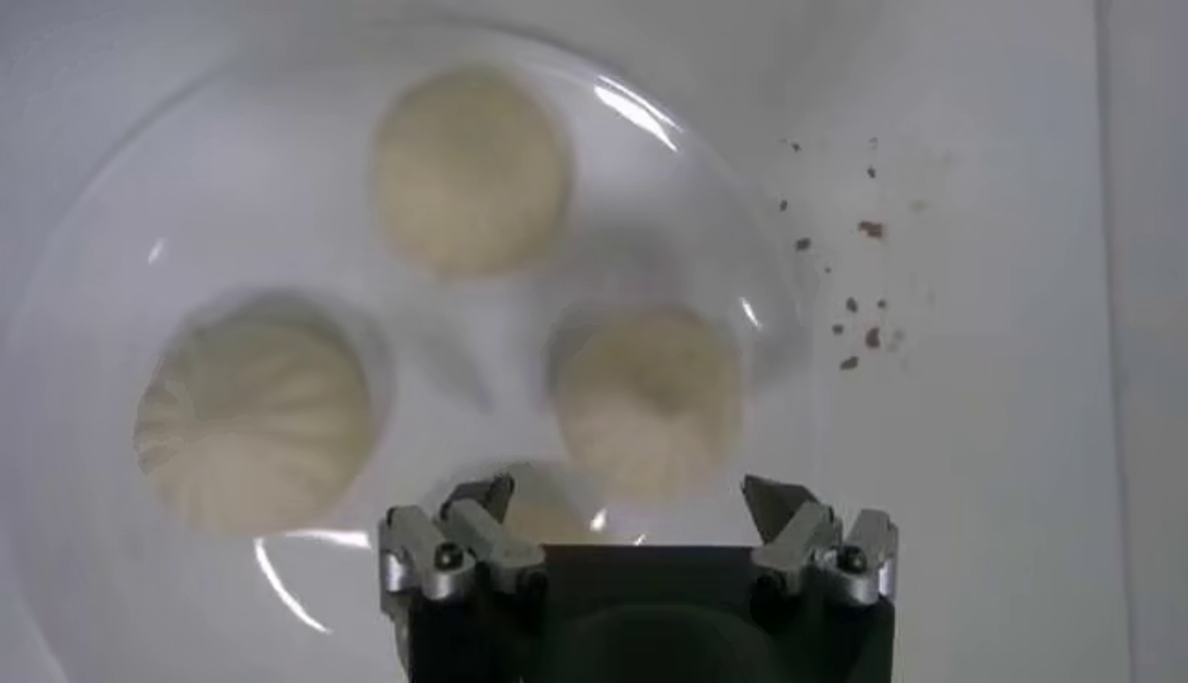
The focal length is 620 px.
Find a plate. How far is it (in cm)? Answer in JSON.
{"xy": [112, 205], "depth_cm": 22.3}
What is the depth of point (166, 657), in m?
0.235
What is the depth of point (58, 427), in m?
0.221
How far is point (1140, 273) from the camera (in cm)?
34.6
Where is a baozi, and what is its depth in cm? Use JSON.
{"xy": [646, 396], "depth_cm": 28.0}
